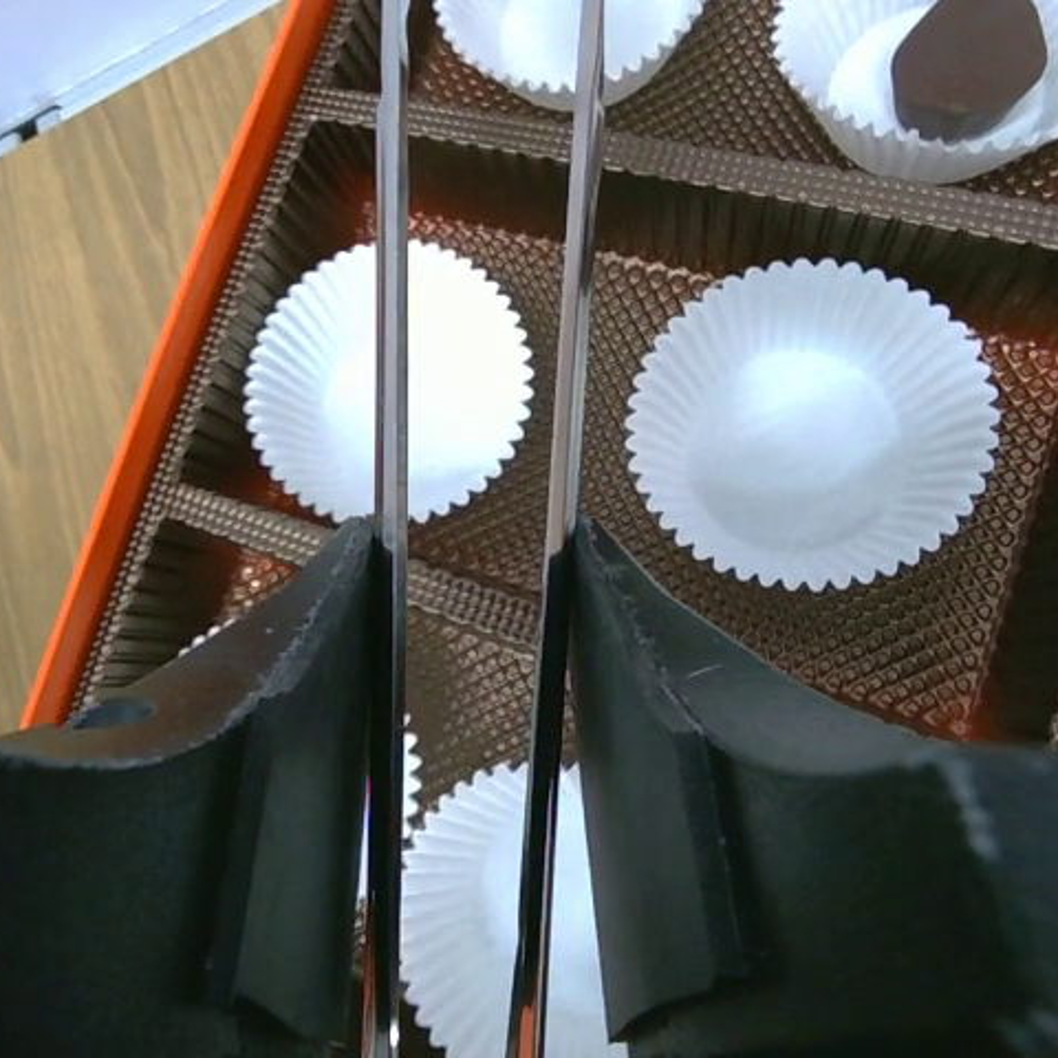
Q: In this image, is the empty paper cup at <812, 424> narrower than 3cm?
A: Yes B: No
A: B: No
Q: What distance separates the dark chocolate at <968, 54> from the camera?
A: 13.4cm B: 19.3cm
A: B: 19.3cm
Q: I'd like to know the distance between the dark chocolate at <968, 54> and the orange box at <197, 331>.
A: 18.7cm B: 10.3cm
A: A: 18.7cm
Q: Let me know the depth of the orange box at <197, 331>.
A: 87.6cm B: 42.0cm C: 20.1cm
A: C: 20.1cm
